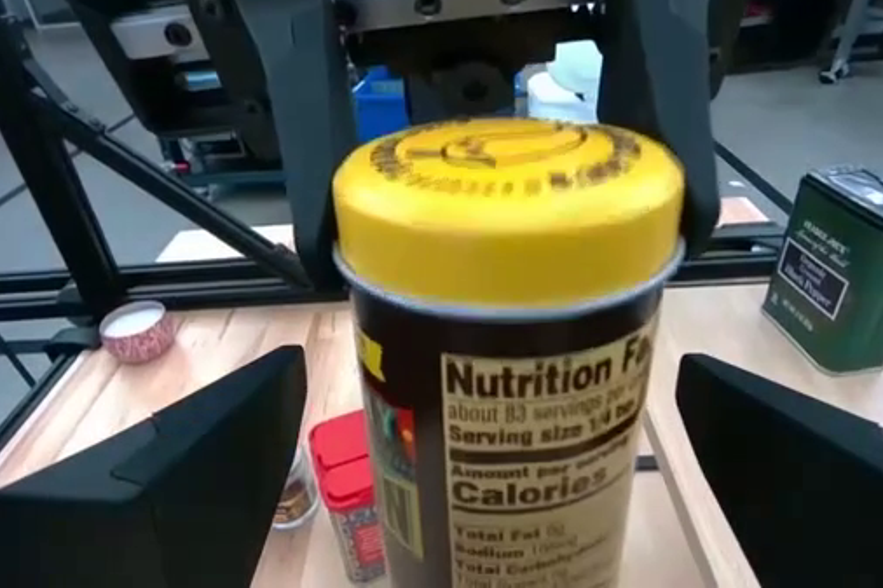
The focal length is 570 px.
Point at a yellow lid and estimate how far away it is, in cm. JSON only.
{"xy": [503, 211], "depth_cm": 6.2}
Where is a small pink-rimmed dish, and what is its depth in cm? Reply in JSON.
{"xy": [138, 325], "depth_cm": 53.4}
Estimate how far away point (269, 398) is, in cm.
8.8
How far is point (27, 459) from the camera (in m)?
0.449
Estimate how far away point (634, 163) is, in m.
0.070
